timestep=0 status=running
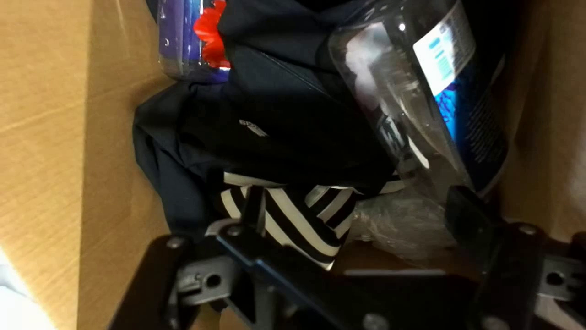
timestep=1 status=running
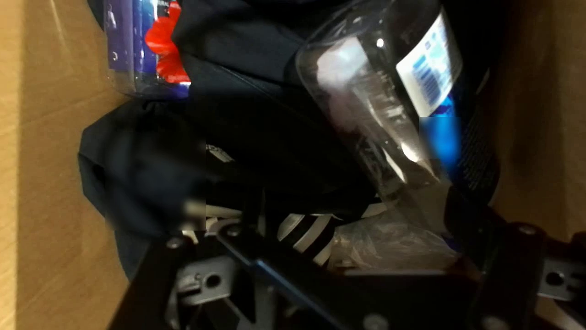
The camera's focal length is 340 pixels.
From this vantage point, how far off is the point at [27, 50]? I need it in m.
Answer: About 0.266 m from the camera.
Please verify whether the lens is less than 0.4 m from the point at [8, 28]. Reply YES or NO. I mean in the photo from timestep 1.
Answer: YES.
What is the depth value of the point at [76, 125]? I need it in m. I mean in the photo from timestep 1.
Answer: It's 0.301 m away.
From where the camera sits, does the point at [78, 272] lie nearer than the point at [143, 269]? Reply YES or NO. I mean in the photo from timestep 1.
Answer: NO.
